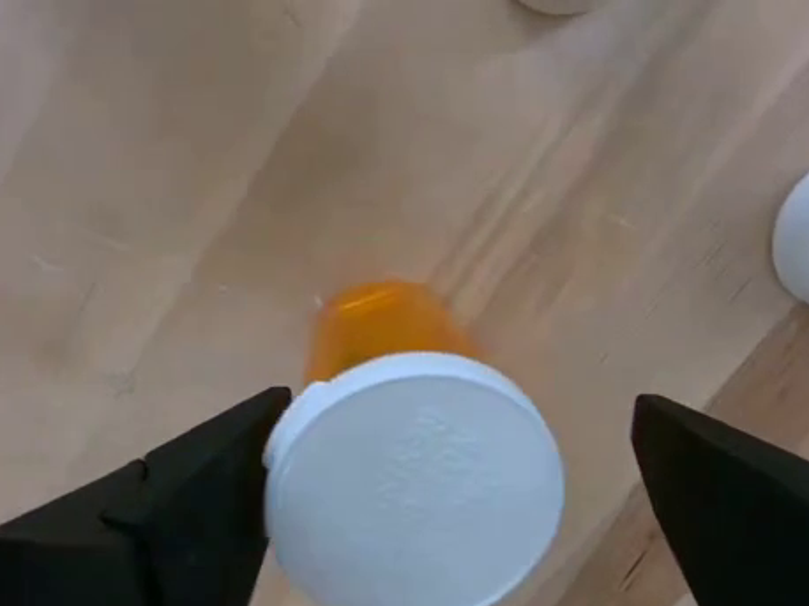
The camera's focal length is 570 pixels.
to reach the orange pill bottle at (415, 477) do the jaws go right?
Nope.

